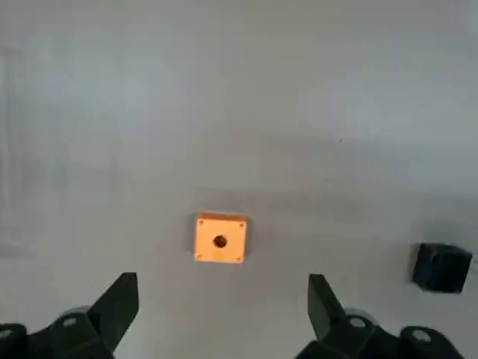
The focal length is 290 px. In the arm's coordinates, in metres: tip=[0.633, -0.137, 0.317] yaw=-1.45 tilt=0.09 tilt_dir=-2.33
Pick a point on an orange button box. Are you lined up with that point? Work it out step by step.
Orange button box: at (220, 238)
Going straight down, the gripper lands at: (227, 177)
Gap right in the picture ≈ -0.012 m
Gap up in the picture ≈ -0.094 m
Picture right, in the arm's axes = (cos(yaw), sin(yaw)) = (cos(-1.45), sin(-1.45)) = (0.121, -0.993)
Picture up, in the arm's axes = (-sin(yaw), cos(yaw)) = (0.993, 0.121)
Move = gap right * picture right + gap up * picture up = -0.012 * (0.121, -0.993) + (-0.094) * (0.993, 0.121) = (-0.095, 0.001) m
Goal = tip + move = (0.633, -0.137) + (-0.095, 0.001) = (0.538, -0.136) m
Length of the move = sqrt((-0.095)^2 + 0.001^2) = 0.095 m
Lined up (within 0.02 m)? 0.095 >= 0.02, so no
